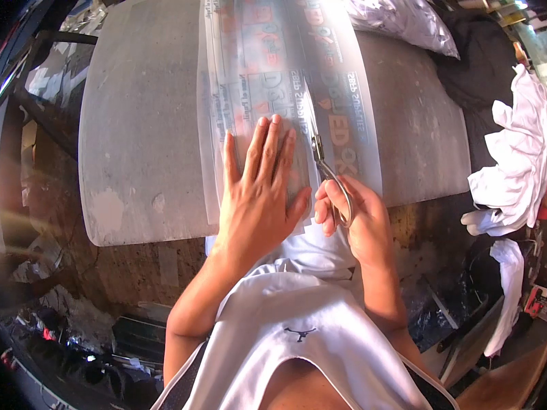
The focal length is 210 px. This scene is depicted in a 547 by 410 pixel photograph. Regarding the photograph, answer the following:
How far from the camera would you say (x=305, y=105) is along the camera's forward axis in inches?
11.08

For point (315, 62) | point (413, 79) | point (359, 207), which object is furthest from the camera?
point (413, 79)

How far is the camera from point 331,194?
0.247m

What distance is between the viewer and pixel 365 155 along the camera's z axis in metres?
0.307

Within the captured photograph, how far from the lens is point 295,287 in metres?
0.429

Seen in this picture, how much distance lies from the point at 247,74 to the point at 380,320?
1.589 feet

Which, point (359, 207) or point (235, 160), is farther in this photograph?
point (235, 160)

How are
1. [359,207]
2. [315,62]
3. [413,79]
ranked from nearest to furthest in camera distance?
[359,207]
[315,62]
[413,79]

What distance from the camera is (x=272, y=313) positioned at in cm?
35.7

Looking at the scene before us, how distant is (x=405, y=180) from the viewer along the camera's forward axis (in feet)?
1.068

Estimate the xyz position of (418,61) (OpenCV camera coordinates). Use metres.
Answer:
(0.322, -0.325, 0.309)

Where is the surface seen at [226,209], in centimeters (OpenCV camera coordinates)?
(-6.3, 0.6, 27.7)

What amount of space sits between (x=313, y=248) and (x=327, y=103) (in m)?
0.327

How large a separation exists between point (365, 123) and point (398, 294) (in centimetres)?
28.8

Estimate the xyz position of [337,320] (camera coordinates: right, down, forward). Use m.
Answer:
(0.110, 0.203, 0.320)

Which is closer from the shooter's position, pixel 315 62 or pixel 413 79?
pixel 315 62

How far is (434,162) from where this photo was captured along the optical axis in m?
0.330

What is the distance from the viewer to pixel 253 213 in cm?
26.4

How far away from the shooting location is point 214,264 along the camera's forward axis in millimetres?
266

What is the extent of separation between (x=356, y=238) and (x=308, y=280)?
22.6 centimetres

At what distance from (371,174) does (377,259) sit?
139mm

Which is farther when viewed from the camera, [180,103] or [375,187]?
[375,187]

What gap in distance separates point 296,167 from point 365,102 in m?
0.159
